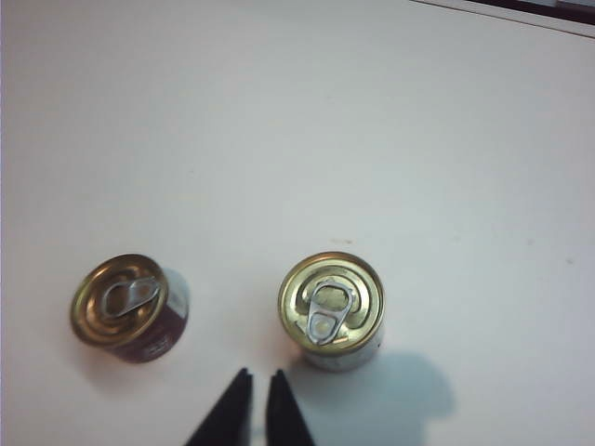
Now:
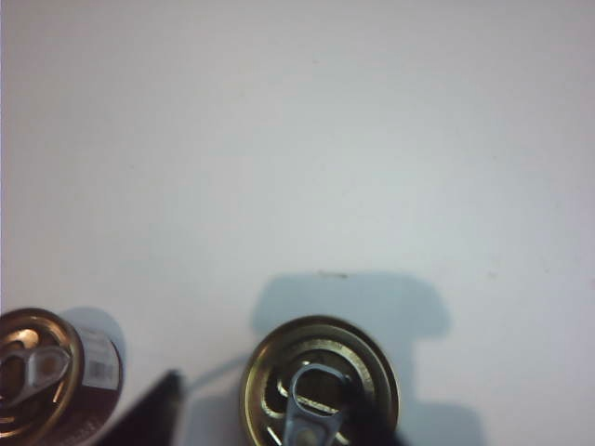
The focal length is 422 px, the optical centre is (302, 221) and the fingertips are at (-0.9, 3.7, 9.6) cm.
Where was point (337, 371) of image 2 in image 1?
[344, 286]
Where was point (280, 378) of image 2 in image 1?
[305, 291]
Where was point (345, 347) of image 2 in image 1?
[349, 272]
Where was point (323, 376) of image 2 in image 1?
[334, 289]
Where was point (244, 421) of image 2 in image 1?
[280, 315]
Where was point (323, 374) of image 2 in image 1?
[334, 288]
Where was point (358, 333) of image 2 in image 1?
[358, 263]
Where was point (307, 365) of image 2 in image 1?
[323, 283]
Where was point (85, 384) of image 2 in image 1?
[168, 304]
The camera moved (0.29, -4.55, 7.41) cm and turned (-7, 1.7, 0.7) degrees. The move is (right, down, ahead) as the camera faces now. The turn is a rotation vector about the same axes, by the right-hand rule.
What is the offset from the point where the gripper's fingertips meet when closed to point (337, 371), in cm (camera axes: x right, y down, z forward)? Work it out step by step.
In image 1: (344, 286)
Lens distortion: small
With the camera's turn undone = (344, 286) rotated by (7, -1.7, -0.7) degrees = (331, 233)
Parallax in y = 233 - 371 = -138 px
Pixels from centre = 233 - 221 = 12 px
Depth = (focal length * move down - pixels from centre * move ahead) / parallax = (422 * (-4.55) - 12 * 7.41) / (-138) = (-1920.1 - 88.92) / (-138) = -2009.02 / (-138) = 14.6 cm
Right of the camera = (x - centre x) * depth / focal length = (337 - 302) * 14.6 / 422 = 1.2 cm
Down from the camera = (y - centre y) * depth / focal length = (371 - 221) * 14.6 / 422 = 5.2 cm
From the fingertips = (right, down, depth) - fingertips = (1.2, 5.2, 14.6) - (-0.9, 3.7, 9.6) = (2.1, 1.5, 5.0) cm
Between the fingers? no
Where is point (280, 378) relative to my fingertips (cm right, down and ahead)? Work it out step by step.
In image 1: (305, 291)
Lens distortion: small
With the camera's turn undone = (305, 291) rotated by (7, -1.7, -0.7) degrees = (293, 239)
Parallax in y = 239 - 378 = -139 px
Pixels from centre = 239 - 221 = 18 px
Depth = (focal length * move down - pixels from centre * move ahead) / parallax = (422 * (-4.55) - 18 * 7.41) / (-139) = (-1920.1 - 133.38) / (-139) = -2053.48 / (-139) = 14.8 cm
Right of the camera = (x - centre x) * depth / focal length = (280 - 302) * 14.8 / 422 = -0.8 cm
Down from the camera = (y - centre y) * depth / focal length = (378 - 221) * 14.8 / 422 = 5.5 cm
From the fingertips = (right, down, depth) - fingertips = (-0.8, 5.5, 14.8) - (-0.9, 3.7, 9.6) = (0.1, 1.8, 5.2) cm
Between the fingers? no
